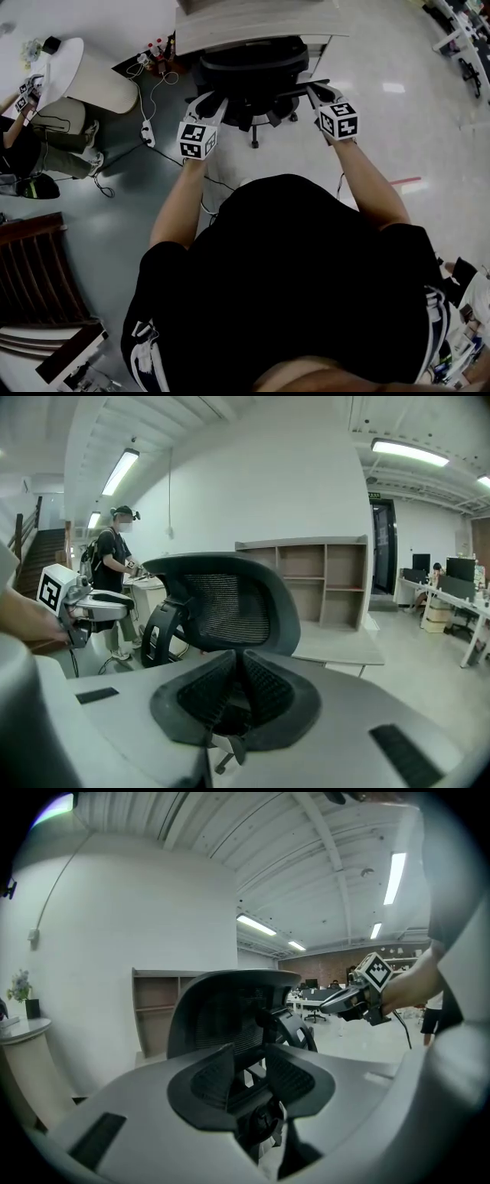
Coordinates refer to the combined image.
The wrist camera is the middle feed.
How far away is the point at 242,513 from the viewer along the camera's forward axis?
1026 millimetres

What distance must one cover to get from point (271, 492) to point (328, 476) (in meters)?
0.44

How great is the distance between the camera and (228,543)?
3.760 ft

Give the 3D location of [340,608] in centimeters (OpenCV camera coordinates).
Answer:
(68.1, 12.6, 85.8)

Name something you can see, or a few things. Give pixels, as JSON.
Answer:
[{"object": "chair", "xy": [226, 602]}]

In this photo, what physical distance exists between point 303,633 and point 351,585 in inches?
17.99

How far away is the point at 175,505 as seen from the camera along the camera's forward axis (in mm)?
1328

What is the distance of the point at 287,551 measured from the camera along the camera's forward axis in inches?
36.04

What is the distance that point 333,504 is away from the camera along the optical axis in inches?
28.77

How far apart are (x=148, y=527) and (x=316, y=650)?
8.205 ft

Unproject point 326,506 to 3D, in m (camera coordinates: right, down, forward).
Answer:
(0.574, -0.581, 0.755)

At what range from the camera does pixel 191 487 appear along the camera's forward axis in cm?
117.6

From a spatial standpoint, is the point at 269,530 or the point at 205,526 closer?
the point at 269,530

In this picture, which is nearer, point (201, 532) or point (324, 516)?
point (324, 516)

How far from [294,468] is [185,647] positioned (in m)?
1.93

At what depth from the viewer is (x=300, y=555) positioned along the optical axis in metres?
0.88

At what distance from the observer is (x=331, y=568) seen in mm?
812
